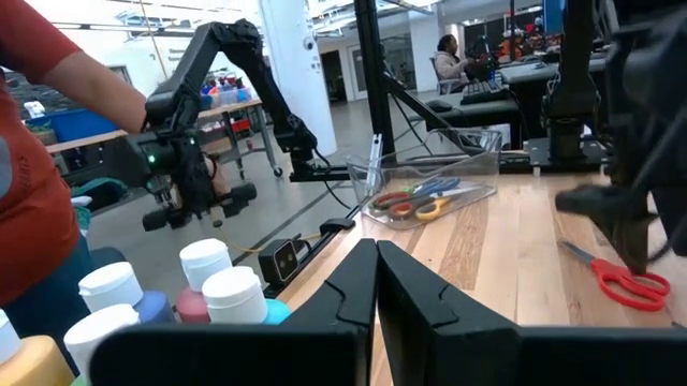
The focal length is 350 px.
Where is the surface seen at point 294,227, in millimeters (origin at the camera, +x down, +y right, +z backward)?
(238, -349, -2521)

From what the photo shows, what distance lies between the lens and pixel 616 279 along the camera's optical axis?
35.6 centimetres

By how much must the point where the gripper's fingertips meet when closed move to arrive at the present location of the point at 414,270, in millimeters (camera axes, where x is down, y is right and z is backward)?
(-1, 6, 29)

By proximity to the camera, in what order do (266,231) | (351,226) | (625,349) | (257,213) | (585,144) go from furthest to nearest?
(257,213) > (266,231) > (585,144) > (351,226) > (625,349)

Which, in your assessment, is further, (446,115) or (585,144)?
(446,115)

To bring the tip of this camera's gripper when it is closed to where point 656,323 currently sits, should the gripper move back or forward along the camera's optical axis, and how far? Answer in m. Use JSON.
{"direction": "forward", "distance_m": 0.195}

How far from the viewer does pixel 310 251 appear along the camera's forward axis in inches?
21.69

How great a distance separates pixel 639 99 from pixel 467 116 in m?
0.99

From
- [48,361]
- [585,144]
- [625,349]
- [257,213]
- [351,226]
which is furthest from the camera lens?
[257,213]

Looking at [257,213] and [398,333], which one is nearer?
[398,333]

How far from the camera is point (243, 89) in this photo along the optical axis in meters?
3.61

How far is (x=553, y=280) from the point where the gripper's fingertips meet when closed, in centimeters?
36.0

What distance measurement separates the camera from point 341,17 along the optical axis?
476.2 cm

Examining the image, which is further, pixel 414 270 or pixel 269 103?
pixel 269 103

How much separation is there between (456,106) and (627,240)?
1.03 m

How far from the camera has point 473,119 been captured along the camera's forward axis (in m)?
1.19

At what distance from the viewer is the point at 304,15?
14.904 feet

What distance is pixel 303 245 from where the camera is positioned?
53.8 centimetres

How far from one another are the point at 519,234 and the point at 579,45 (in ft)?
1.06

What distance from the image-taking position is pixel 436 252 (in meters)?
0.48

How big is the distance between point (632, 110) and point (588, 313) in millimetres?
188

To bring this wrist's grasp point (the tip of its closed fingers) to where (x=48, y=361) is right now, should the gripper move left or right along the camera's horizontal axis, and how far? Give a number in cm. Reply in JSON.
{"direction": "left", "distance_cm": 17.5}

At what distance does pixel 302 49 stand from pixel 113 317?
4.87 metres

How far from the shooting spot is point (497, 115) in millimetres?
1166

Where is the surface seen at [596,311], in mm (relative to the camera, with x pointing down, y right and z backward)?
(111, 242, -330)

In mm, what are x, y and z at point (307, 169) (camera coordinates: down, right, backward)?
(-67, -96, -942)
